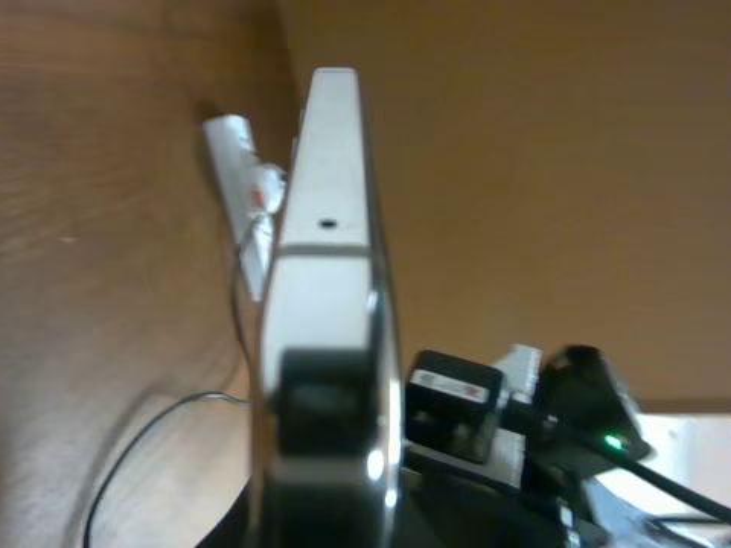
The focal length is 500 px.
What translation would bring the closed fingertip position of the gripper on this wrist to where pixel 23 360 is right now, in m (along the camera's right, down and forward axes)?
(-0.181, 0.013, 0.164)

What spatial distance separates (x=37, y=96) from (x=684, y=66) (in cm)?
85.2

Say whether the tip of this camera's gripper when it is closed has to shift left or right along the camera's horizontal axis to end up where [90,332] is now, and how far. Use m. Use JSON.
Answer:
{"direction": "left", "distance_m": 0.172}

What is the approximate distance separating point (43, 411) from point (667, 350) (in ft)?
3.19

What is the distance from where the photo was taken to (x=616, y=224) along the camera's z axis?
850 mm

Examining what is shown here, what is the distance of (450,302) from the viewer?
3.122 ft

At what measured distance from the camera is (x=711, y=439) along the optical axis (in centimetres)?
290.3

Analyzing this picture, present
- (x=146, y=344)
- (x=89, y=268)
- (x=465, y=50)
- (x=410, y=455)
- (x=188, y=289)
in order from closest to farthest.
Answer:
(x=410, y=455), (x=89, y=268), (x=146, y=344), (x=188, y=289), (x=465, y=50)

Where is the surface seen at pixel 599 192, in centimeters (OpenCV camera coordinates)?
(38.5, -13.5, 83.8)

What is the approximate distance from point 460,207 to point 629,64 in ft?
1.09

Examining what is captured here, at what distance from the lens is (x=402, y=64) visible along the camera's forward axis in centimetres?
83.2

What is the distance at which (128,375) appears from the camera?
0.34 meters

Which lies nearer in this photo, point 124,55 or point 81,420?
point 81,420

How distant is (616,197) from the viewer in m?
0.83

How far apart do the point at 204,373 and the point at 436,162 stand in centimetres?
58.2

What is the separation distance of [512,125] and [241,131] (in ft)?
1.60

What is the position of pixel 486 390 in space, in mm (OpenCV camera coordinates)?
(51, 49, 212)

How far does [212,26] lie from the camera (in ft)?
1.82

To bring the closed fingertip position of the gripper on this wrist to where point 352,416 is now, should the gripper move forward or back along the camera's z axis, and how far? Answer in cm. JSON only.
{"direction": "back", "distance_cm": 3.8}

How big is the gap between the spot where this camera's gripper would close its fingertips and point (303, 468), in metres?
0.04

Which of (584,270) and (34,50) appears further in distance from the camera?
(584,270)

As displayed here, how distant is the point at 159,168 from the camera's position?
1.351 feet

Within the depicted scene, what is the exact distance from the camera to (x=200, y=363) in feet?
1.41

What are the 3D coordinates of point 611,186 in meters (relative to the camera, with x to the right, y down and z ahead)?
(0.402, -0.144, 0.831)

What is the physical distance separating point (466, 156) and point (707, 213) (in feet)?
1.29

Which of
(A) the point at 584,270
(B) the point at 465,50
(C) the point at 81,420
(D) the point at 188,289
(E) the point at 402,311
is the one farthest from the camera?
(E) the point at 402,311

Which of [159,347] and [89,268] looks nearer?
[89,268]
